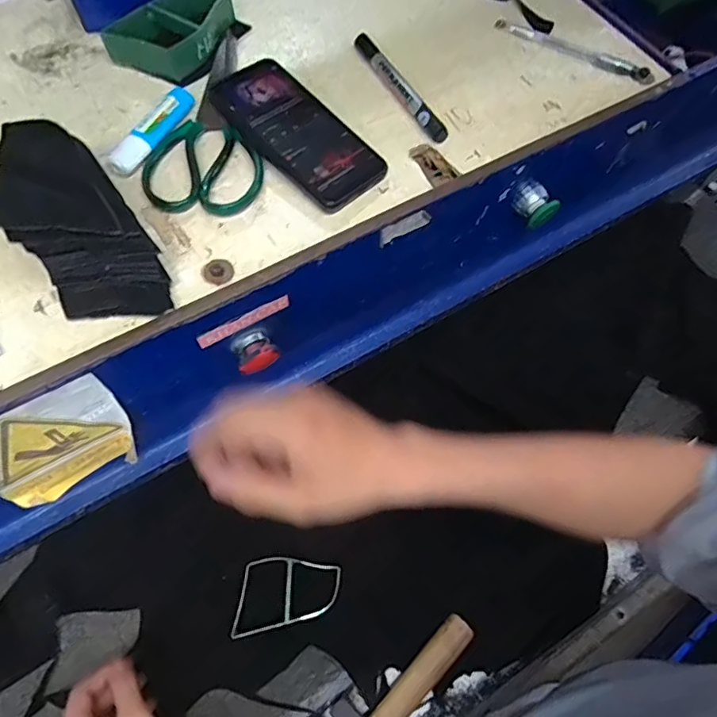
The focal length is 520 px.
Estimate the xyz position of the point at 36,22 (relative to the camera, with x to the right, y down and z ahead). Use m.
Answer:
(-0.312, -0.326, 0.502)

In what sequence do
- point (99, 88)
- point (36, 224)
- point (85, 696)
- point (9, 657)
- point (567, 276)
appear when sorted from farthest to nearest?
point (567, 276), point (9, 657), point (99, 88), point (85, 696), point (36, 224)

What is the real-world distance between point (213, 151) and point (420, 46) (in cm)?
23.9

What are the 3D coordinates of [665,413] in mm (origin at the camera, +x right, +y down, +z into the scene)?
(416, 75, 702)

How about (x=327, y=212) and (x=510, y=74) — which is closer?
(x=327, y=212)

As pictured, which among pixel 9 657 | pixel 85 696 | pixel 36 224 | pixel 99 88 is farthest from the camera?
pixel 9 657

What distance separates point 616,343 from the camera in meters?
0.734

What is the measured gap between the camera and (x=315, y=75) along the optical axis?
0.499 meters

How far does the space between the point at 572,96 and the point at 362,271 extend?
0.893ft

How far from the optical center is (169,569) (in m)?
0.569

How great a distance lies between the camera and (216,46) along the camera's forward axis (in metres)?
0.484

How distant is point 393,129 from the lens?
1.557 feet

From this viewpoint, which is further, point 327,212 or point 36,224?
point 327,212

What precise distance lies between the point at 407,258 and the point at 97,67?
1.120 feet

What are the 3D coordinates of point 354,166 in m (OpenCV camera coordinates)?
(-0.004, -0.164, 0.442)

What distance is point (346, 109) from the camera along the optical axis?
0.484 metres

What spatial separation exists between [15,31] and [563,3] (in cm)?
55.0

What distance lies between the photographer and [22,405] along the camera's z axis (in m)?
0.356

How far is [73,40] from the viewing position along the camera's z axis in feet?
1.621

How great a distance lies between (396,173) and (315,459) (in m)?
0.268

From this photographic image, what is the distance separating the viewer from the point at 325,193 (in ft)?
1.399

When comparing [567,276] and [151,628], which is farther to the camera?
[567,276]

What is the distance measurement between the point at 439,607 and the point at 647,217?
0.602 metres
